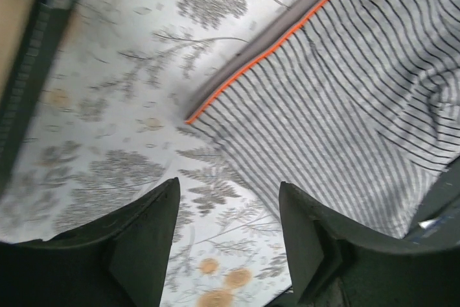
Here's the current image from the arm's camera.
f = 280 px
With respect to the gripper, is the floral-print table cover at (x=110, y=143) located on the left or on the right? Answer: Left.
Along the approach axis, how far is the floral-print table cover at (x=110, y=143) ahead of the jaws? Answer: 6.2 cm.
